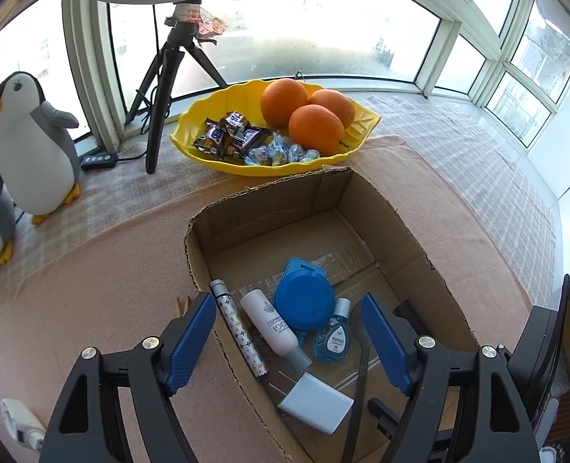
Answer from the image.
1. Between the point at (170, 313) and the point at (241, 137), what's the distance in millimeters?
Estimated: 218 mm.
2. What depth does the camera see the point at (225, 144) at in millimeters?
268 mm from the camera.
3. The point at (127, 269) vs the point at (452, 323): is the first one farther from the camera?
yes
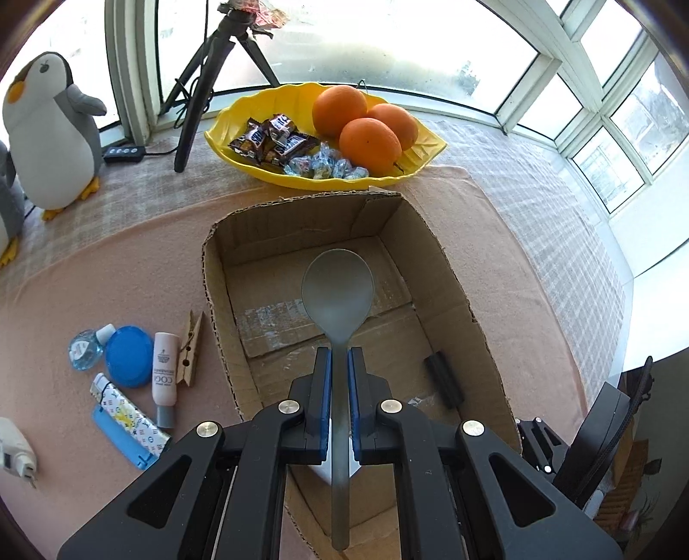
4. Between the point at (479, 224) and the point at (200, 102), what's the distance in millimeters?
Estimated: 380 mm.
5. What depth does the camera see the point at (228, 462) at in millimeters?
61 mm from the camera.
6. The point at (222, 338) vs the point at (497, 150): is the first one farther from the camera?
no
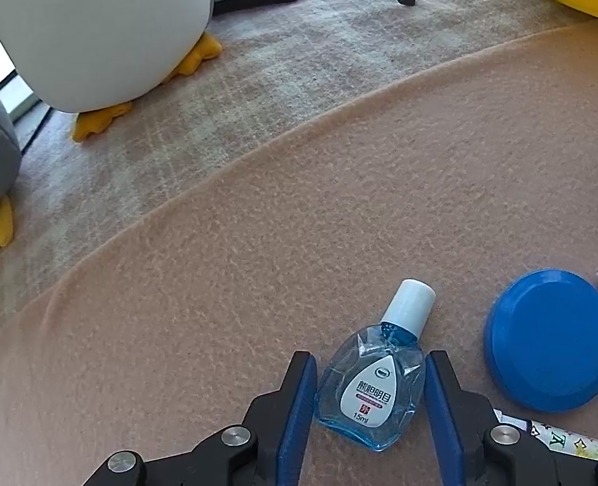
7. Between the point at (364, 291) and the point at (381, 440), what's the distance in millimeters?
Estimated: 52 mm.
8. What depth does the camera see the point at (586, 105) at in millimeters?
148 mm from the camera.
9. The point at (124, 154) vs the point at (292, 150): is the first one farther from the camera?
yes
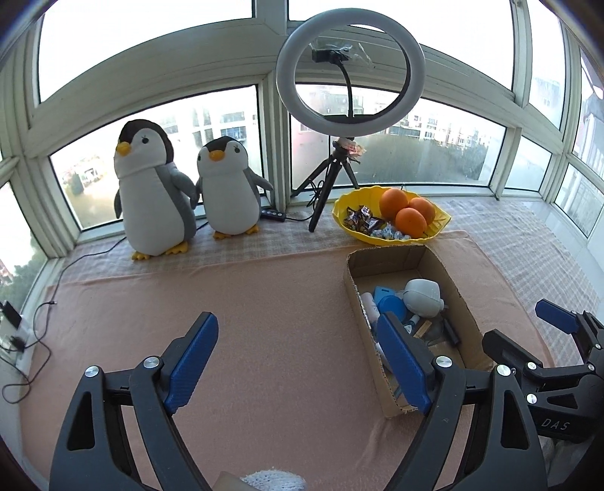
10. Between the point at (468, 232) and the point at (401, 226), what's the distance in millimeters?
Estimated: 259 mm.
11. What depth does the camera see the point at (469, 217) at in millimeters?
573 mm from the camera.
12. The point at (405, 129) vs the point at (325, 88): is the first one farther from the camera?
yes
